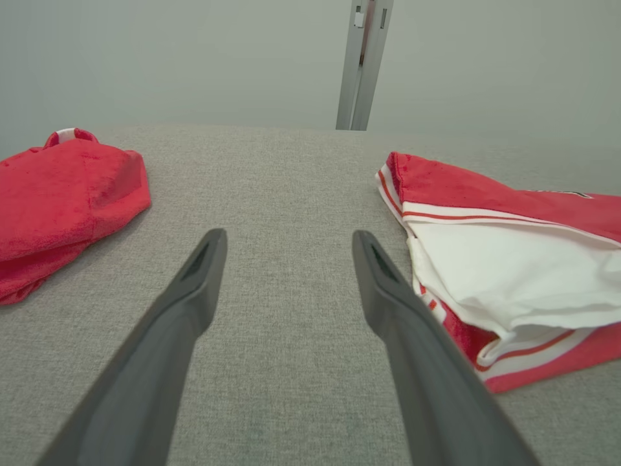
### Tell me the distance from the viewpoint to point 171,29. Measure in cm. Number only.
60.3

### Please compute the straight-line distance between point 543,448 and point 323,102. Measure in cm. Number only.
70.0

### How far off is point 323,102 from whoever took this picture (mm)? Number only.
727

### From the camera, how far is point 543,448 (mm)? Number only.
171

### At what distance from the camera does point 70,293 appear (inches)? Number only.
7.8

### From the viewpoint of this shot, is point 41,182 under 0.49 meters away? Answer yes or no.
yes

